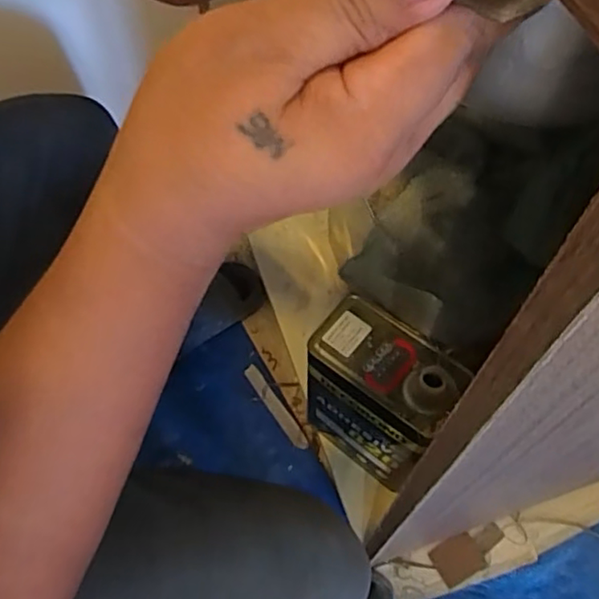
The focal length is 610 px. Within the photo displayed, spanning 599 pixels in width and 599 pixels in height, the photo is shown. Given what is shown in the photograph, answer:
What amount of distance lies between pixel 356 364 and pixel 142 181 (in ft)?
1.53

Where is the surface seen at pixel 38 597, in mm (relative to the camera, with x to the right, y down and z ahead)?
(-107, 122, 250)

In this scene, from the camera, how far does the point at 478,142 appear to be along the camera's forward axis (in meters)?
0.74

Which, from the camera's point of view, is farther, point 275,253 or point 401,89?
point 275,253

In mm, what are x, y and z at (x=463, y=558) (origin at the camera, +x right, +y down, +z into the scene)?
(234, 369, 870)

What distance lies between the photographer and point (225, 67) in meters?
0.16

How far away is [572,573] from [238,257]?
71.4cm

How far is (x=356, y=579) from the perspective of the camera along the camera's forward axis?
39.2 centimetres

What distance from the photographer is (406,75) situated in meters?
0.17

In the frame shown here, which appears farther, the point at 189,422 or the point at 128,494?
the point at 189,422

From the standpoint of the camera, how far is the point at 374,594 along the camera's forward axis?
0.82 metres

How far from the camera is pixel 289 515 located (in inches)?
15.57

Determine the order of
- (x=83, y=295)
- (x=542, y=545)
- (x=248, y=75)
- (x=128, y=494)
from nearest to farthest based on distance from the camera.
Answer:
(x=248, y=75) → (x=83, y=295) → (x=128, y=494) → (x=542, y=545)

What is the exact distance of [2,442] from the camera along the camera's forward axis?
0.759 feet

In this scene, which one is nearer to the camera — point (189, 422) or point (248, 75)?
point (248, 75)

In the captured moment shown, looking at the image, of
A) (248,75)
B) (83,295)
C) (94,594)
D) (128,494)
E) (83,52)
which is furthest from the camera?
(83,52)

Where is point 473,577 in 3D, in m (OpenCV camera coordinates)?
(0.244, 0.390, 0.857)

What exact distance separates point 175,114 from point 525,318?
0.452 feet

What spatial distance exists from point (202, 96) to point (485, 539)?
0.87m

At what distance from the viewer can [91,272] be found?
0.21m

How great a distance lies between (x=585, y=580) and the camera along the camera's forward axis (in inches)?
33.72

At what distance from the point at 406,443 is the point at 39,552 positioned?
45.2 cm

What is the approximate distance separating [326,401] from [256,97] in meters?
0.58
